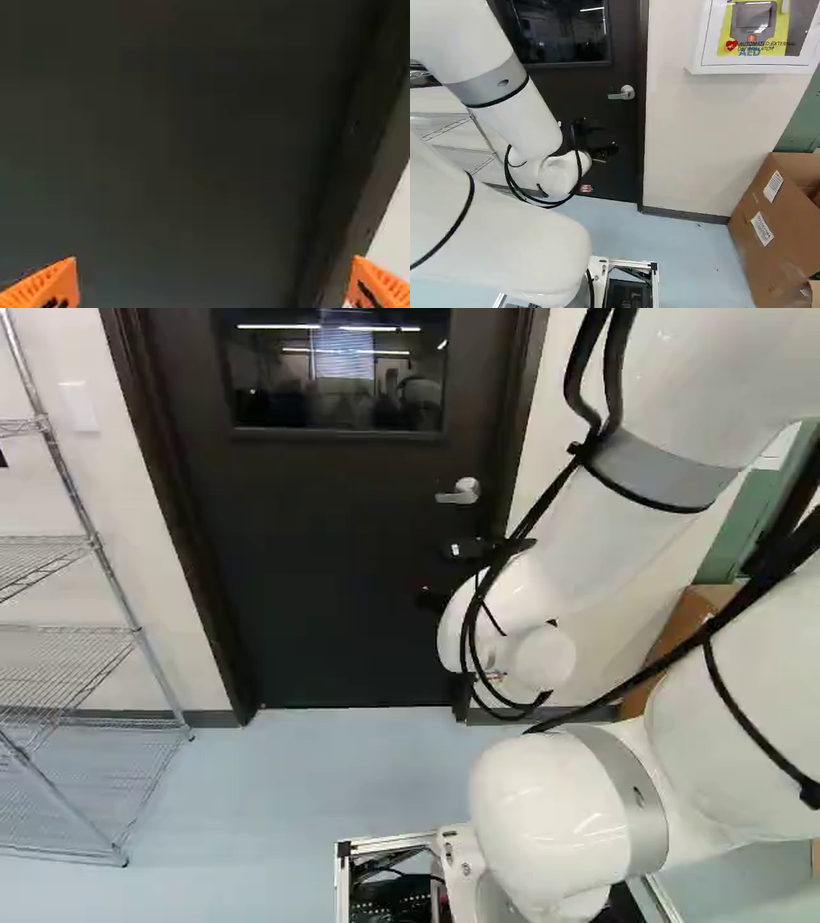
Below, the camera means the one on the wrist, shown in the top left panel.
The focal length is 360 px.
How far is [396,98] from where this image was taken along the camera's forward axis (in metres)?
0.386

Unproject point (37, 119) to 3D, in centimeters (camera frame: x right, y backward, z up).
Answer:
(-23.7, -51.7, 4.7)

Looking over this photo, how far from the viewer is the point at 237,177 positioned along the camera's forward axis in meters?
0.554

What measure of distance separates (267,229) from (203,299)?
0.254 metres

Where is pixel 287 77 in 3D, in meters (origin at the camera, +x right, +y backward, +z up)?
(0.101, -0.459, 0.094)

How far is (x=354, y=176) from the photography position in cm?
47.4

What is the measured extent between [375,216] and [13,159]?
0.535 meters

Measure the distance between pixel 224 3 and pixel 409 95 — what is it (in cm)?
21.9

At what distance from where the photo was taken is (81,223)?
0.640 m

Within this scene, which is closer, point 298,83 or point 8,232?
point 298,83

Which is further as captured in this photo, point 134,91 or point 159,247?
point 159,247

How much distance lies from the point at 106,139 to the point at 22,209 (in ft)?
0.768

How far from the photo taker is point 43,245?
27.08 inches

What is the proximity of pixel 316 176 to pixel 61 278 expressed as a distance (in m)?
0.442

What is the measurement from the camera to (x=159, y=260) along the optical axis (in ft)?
2.249

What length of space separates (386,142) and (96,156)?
39.2 cm

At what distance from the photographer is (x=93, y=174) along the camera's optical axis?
569 mm

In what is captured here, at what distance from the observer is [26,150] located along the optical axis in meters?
0.549

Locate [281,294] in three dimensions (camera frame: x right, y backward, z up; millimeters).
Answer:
(155, -721, -289)

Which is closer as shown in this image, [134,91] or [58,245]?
[134,91]

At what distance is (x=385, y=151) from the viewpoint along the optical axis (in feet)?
1.380
